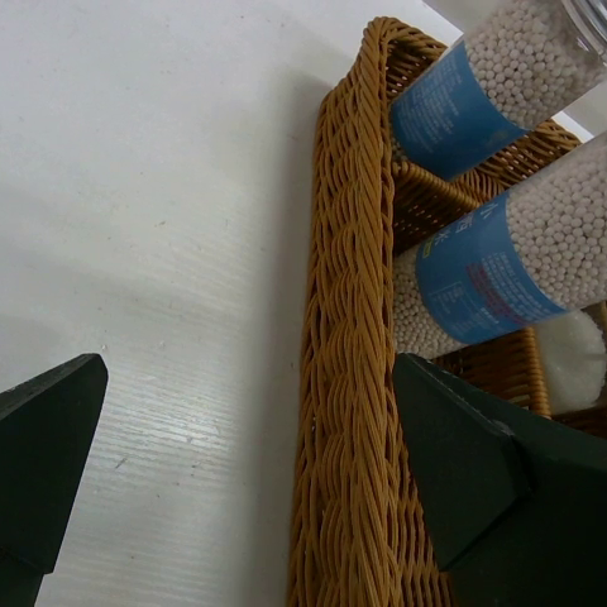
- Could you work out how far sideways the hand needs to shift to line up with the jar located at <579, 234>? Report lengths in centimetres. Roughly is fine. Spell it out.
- Twelve centimetres right
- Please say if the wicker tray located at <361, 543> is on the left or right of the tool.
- Right
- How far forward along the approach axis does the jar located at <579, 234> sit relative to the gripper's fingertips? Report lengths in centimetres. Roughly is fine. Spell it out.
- Five centimetres
